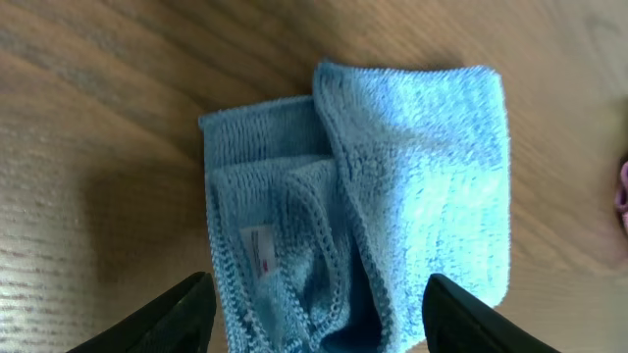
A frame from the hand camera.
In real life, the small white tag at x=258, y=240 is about 1.6 centimetres long.
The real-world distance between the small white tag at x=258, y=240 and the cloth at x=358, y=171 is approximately 4.4 centimetres.
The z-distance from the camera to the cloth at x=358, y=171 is 11.8 centimetres.
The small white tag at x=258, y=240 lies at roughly 10.9 centimetres from the camera.
